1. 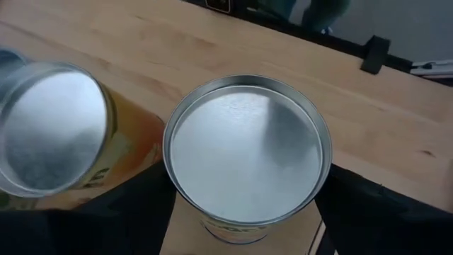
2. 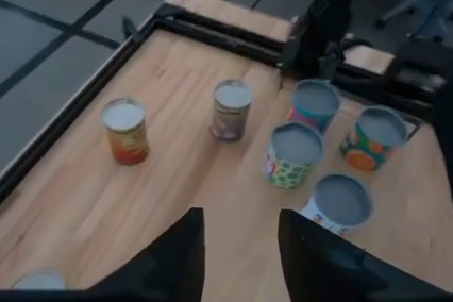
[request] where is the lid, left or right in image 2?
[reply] right
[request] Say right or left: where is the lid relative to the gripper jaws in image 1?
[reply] left
